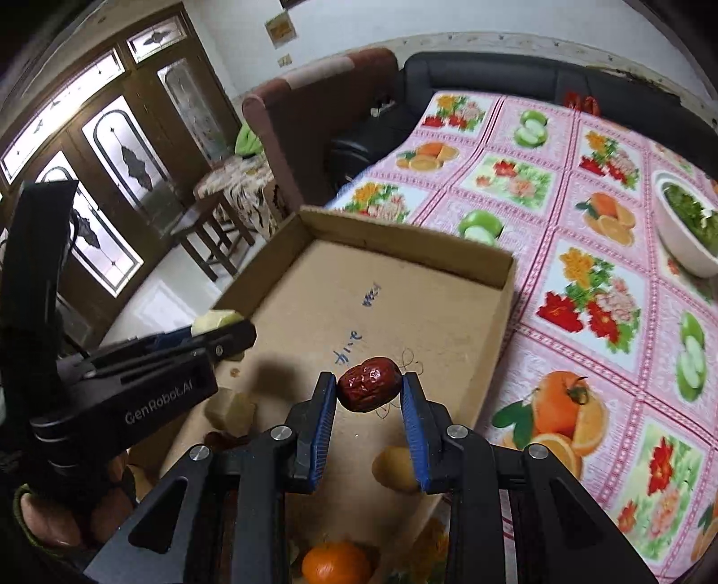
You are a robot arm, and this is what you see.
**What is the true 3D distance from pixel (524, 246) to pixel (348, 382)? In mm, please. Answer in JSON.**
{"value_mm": 198}

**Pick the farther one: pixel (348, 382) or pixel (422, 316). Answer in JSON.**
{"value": "pixel (422, 316)"}

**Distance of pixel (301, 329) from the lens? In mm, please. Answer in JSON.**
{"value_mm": 218}

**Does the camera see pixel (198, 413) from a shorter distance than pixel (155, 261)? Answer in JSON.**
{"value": true}

